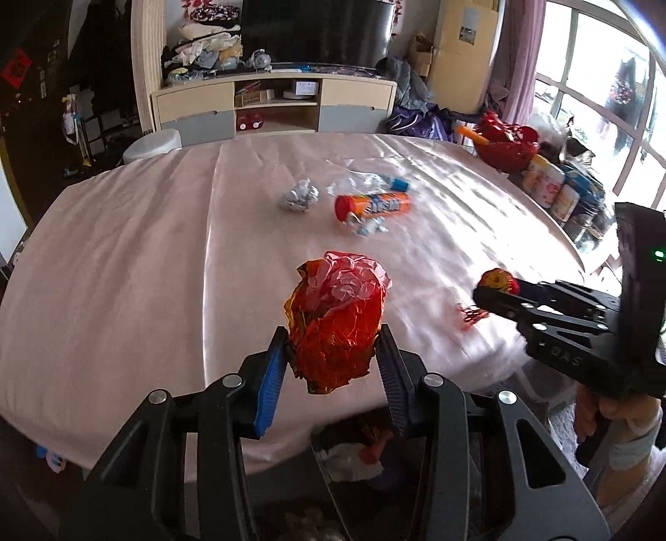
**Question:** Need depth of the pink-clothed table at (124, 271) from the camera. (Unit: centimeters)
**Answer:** 21.0 cm

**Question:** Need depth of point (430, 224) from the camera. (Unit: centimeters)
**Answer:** 31.6 cm

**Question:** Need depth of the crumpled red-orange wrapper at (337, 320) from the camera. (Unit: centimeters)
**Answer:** 10.6 cm

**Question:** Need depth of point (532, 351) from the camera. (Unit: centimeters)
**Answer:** 10.6 cm

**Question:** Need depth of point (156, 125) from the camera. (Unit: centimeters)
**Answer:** 103.2 cm

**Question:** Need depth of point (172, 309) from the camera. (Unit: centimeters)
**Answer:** 19.2 cm

